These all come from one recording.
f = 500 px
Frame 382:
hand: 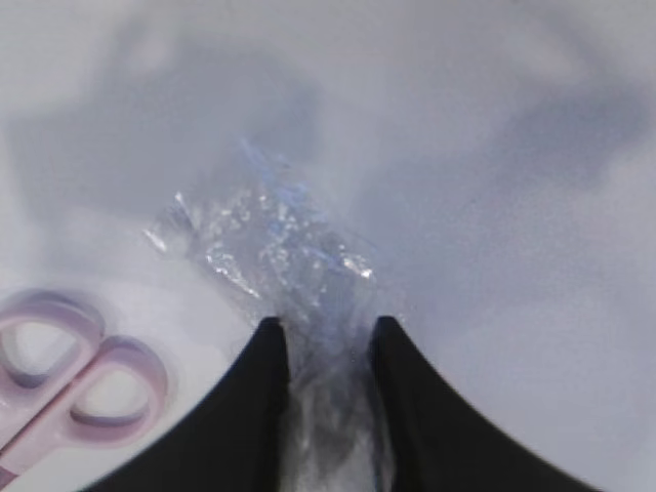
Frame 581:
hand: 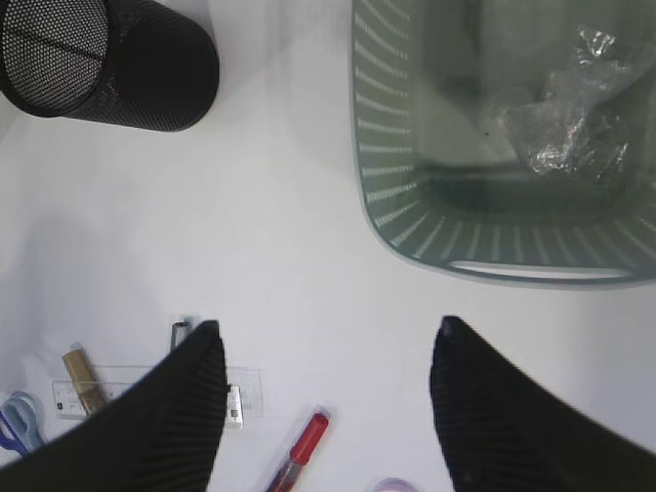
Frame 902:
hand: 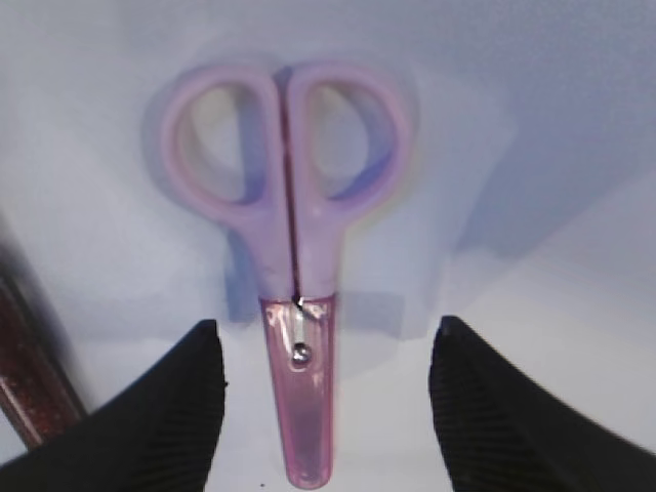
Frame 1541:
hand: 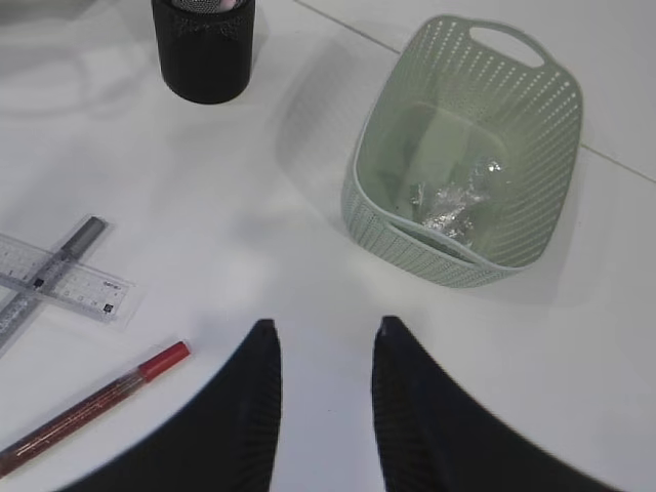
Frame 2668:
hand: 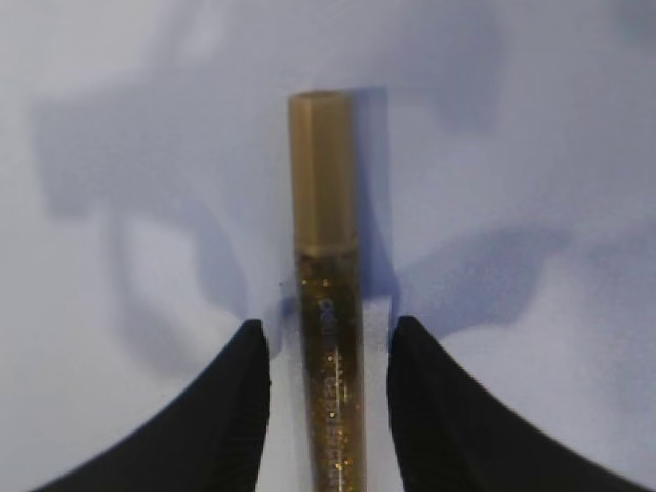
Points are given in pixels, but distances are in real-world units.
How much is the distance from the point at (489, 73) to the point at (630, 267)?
Estimated: 5.5 centimetres.
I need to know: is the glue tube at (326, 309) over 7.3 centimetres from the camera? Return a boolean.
True
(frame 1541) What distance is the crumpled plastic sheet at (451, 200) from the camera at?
It's about 40.6 centimetres away.
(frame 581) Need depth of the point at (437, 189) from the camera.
The point at (437, 189) sits about 30.0 centimetres away.
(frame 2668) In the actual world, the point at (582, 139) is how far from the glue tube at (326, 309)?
That's roughly 6.4 centimetres.
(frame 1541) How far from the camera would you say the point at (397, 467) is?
That's 9.4 centimetres.
